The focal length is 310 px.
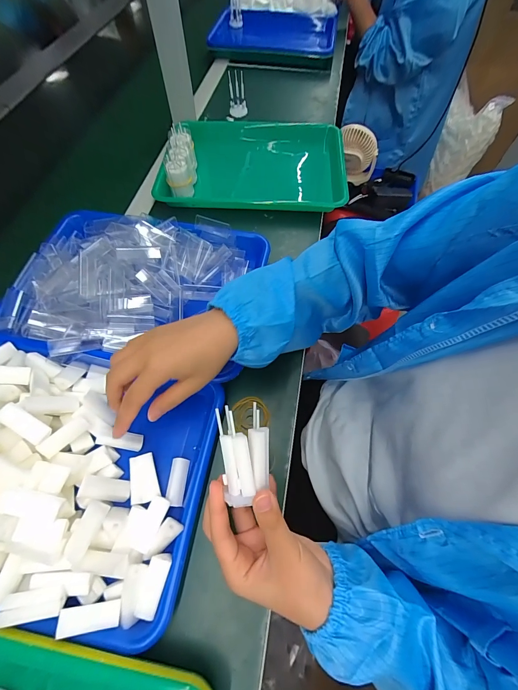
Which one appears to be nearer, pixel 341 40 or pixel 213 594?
pixel 213 594

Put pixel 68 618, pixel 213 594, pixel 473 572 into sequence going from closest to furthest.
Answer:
1. pixel 473 572
2. pixel 68 618
3. pixel 213 594

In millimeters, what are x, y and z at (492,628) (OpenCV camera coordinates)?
(170, 206, 224)

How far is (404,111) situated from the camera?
39.44 inches

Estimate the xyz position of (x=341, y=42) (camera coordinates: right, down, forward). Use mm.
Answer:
(223, -817, 830)

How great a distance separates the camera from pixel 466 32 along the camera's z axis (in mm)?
864

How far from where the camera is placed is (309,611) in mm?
233

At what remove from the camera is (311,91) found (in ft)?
2.490

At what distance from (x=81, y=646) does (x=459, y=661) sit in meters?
0.297

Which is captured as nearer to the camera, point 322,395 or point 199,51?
point 322,395

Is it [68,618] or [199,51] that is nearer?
[68,618]

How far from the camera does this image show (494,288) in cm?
22.6

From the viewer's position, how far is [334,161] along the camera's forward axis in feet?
2.194

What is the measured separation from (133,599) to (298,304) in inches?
12.50

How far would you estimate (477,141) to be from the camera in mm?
1168

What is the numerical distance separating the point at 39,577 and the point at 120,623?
79mm

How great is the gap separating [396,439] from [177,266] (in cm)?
35.7

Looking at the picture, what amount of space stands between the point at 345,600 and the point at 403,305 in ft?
1.032

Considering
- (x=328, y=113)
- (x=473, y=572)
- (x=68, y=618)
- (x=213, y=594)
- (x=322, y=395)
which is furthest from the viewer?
(x=328, y=113)

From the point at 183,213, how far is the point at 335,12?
2.923 feet

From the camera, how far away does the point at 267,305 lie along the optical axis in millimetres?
307

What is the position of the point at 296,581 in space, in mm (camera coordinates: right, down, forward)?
(28, 178, 232)

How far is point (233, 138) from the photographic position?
24.73 inches
